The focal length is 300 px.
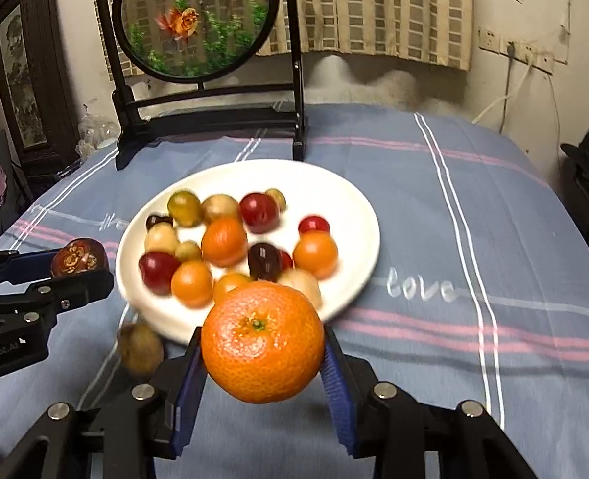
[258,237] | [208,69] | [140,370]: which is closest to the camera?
[140,370]

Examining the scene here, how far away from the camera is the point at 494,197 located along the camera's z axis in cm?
34.1

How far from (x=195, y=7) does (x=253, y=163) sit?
304 millimetres

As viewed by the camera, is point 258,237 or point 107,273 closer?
point 107,273

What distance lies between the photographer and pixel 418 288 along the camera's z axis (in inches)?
9.81

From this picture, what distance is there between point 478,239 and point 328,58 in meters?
0.927

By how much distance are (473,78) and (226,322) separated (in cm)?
117.8

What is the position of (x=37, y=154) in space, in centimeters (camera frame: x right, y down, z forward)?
(-146.1, -52.8, 122.2)

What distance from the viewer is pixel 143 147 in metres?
0.550

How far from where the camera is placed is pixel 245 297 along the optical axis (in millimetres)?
100

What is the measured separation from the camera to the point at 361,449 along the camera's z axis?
0.061 metres

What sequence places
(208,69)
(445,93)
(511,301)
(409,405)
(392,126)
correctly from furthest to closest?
(445,93) > (392,126) > (208,69) > (511,301) > (409,405)

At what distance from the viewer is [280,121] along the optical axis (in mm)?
492

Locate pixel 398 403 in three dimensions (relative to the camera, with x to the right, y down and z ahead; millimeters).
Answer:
(29, 43, 69)

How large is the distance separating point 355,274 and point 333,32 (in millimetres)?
985

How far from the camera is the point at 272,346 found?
0.089m

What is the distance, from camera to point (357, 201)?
12.04 inches

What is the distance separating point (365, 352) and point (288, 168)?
239 mm

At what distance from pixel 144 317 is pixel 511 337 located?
0.299 metres

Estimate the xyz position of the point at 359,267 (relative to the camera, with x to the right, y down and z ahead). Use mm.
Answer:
(54, 23, 246)

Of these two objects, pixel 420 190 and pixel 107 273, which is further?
pixel 420 190

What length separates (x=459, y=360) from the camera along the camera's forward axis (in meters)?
0.193

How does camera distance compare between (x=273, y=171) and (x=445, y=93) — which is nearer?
(x=273, y=171)
